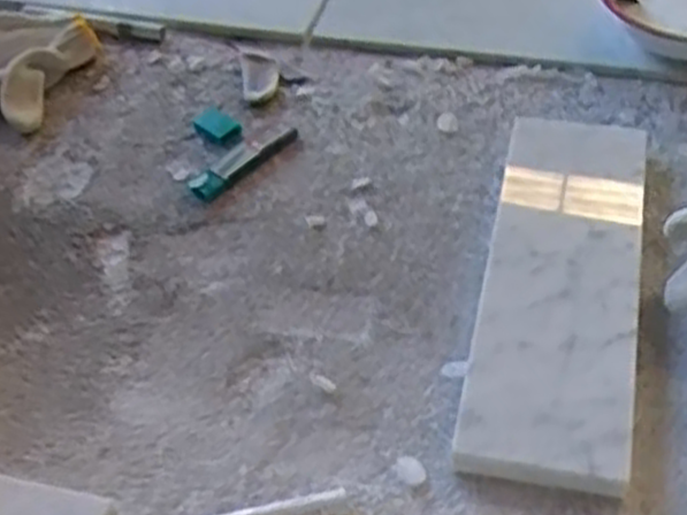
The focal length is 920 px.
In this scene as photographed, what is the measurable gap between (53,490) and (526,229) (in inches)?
13.63

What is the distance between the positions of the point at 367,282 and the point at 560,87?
24.9 centimetres

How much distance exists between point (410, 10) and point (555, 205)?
267 millimetres

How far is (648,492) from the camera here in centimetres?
51.7

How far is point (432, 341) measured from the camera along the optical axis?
597mm

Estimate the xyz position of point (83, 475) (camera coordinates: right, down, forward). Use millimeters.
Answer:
(-155, 130, 557)

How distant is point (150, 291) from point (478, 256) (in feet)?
0.757

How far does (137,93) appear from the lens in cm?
78.5

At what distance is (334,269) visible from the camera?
65.0 cm

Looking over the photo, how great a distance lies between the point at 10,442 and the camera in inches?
22.71

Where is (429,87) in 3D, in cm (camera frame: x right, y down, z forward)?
(7.2, -14.1, 75.8)

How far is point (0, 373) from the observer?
2.019 ft

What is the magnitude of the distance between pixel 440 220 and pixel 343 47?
211mm

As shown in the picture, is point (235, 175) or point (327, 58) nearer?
point (235, 175)

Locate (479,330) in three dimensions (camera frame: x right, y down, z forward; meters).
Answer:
(0.087, 0.047, 0.583)

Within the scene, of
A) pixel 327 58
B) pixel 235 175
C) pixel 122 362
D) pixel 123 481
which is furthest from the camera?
pixel 327 58

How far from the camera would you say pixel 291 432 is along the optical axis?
0.567m

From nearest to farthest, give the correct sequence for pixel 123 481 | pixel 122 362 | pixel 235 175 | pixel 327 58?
pixel 123 481 < pixel 122 362 < pixel 235 175 < pixel 327 58

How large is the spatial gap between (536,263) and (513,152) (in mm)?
119

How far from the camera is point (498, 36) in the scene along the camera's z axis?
2.628 feet

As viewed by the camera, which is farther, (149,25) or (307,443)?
(149,25)

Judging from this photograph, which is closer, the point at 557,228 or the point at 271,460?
the point at 271,460

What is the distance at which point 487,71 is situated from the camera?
2.519ft
